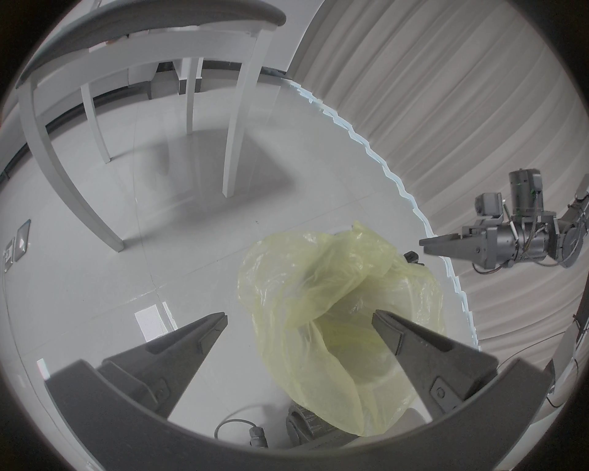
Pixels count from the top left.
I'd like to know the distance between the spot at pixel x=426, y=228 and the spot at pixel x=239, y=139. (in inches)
Roughly 53.1 inches in a straight line.
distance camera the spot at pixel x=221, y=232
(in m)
About 0.399 metres from the camera.
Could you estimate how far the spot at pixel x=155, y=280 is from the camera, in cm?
Looks like 28.1 centimetres.
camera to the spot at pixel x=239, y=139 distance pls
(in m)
I'd estimate 0.297 metres.
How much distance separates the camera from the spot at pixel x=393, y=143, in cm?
The depth is 100.4 centimetres.
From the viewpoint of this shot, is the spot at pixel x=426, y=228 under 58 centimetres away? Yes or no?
no
